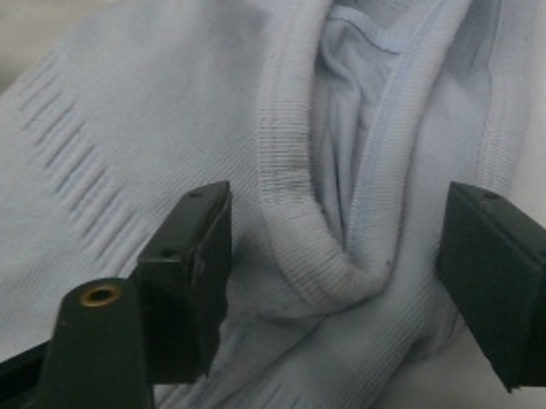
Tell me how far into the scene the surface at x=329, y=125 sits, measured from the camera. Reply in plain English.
5.5 inches or so.
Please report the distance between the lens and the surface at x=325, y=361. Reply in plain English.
It's roughly 4.2 inches from the lens.
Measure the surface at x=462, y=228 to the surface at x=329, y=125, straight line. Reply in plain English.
Roughly 2.5 inches.
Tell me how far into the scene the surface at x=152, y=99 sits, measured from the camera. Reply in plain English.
The camera is 4.7 inches from the surface at x=152, y=99.
